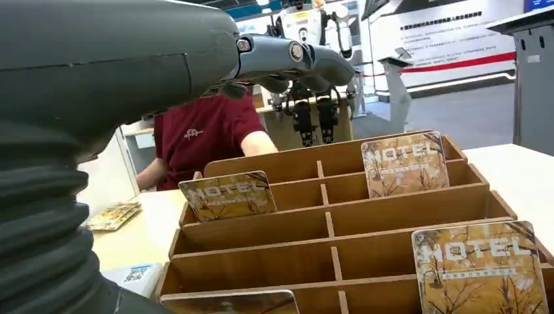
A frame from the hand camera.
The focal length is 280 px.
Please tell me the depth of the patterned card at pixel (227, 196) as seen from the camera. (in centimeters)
16.4cm.
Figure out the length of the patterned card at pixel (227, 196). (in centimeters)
5.1cm.
